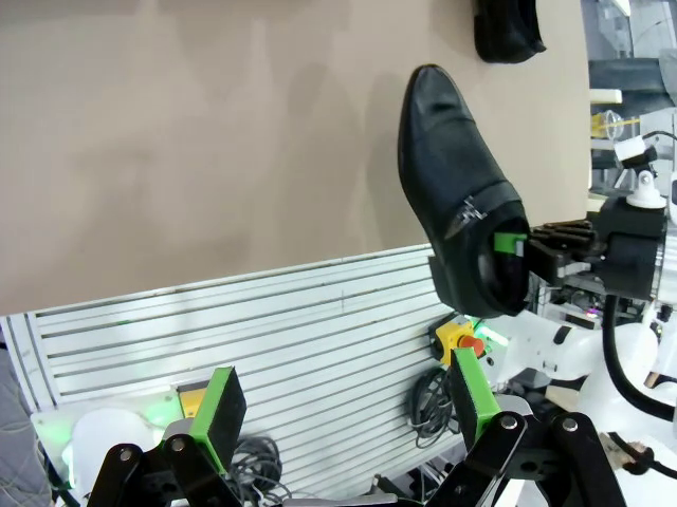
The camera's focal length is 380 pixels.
Seen from the camera, the point at <190, 338> lies at a depth of 516 mm.
The distance between the lens and the point at <164, 398> is 501 mm.
The estimated depth of the point at <39, 357> from the camera is 400 mm.
From the look of it, the point at <190, 70> is 317 mm from the camera.
The distance between the lens and the point at <581, 114> is 702 mm.
